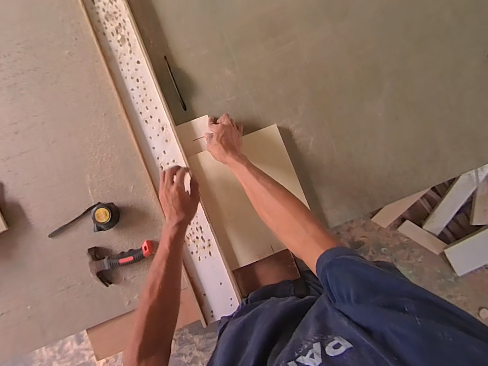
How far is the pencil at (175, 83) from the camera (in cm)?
65.4
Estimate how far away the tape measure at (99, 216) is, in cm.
60.6
